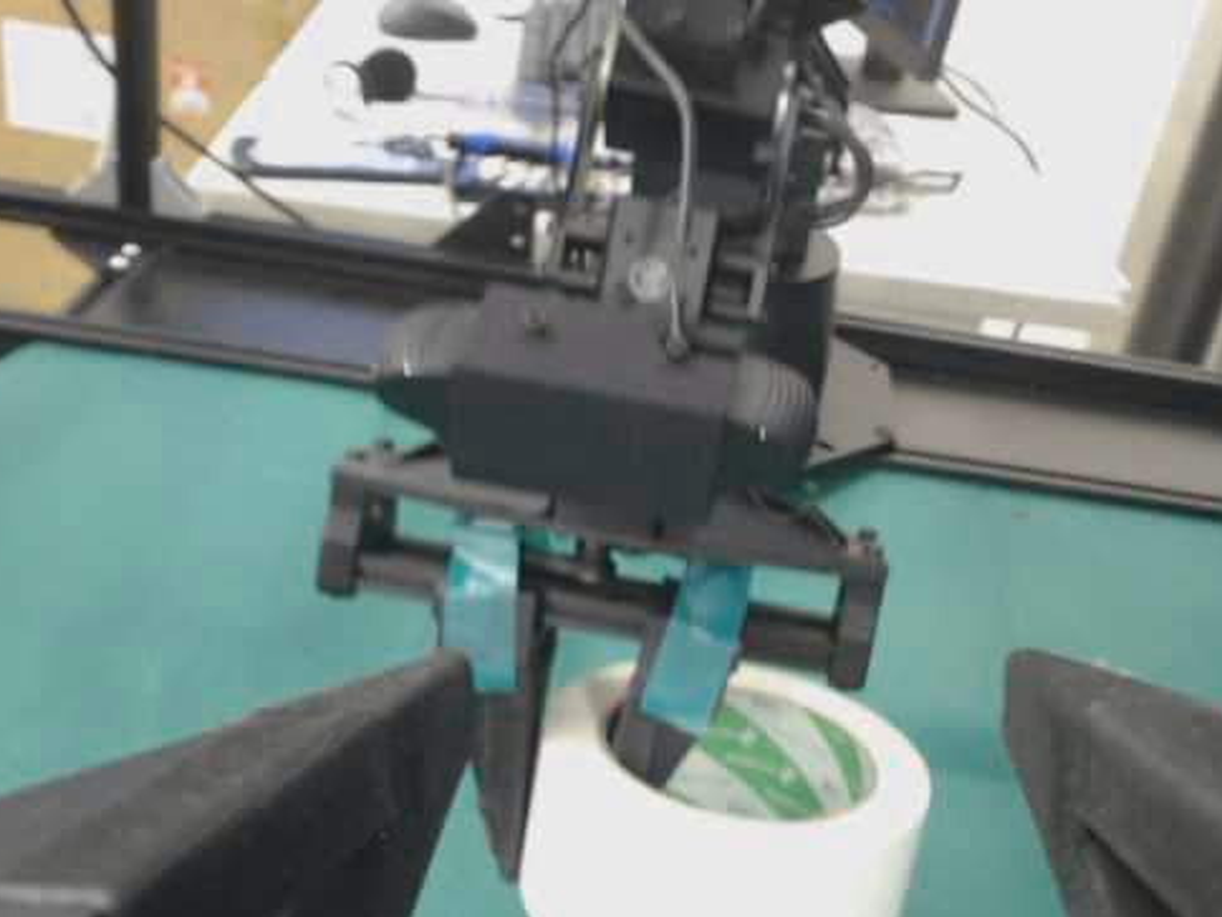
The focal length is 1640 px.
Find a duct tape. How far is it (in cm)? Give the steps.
Position in the image: (725, 850)
Endpoints: (534, 788), (907, 889)
Size in pixels = sqrt((907 - 534)**2 + (889 - 788)**2) = 386 px
Real size ~ 9.1 cm
Depth = focal length * real size / size in pixels = 1640 * 9.1 / 386 = 38.7 cm
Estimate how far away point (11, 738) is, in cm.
53.8
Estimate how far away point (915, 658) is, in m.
0.670
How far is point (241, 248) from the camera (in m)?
0.926
